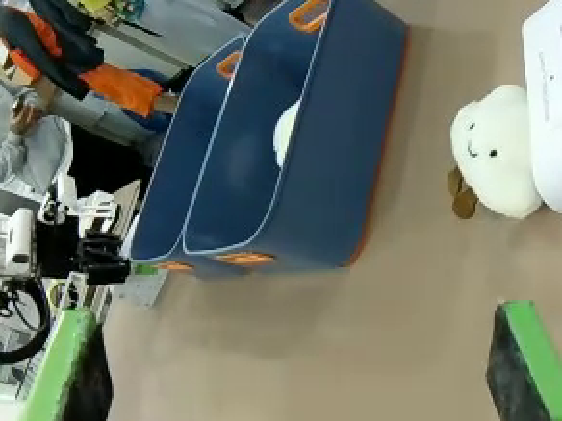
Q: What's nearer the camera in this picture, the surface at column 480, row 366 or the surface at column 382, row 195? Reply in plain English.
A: The surface at column 480, row 366 is the nearer one.
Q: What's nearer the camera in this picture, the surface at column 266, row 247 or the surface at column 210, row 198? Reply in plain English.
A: The surface at column 266, row 247 is the nearer one.
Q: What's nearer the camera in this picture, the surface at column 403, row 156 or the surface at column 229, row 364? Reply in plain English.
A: The surface at column 403, row 156 is the nearer one.
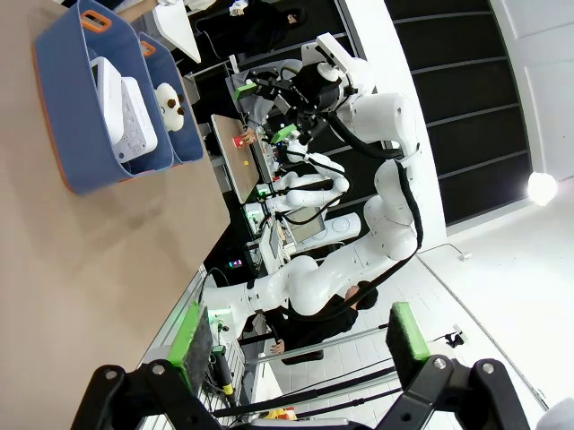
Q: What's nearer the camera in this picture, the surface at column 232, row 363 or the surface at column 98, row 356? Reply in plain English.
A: The surface at column 98, row 356 is the nearer one.
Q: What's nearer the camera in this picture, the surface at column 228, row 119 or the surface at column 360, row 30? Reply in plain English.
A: The surface at column 228, row 119 is the nearer one.
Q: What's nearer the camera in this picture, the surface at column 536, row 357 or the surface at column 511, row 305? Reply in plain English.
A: The surface at column 536, row 357 is the nearer one.
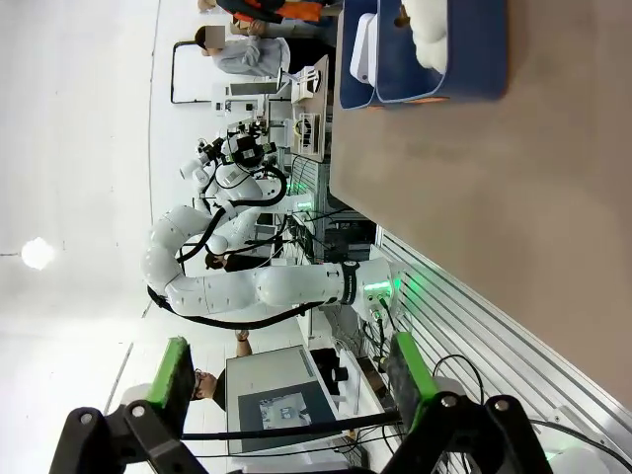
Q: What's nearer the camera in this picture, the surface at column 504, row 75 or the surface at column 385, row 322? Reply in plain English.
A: The surface at column 504, row 75 is the nearer one.
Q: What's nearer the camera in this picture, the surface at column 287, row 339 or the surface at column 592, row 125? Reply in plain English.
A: The surface at column 592, row 125 is the nearer one.
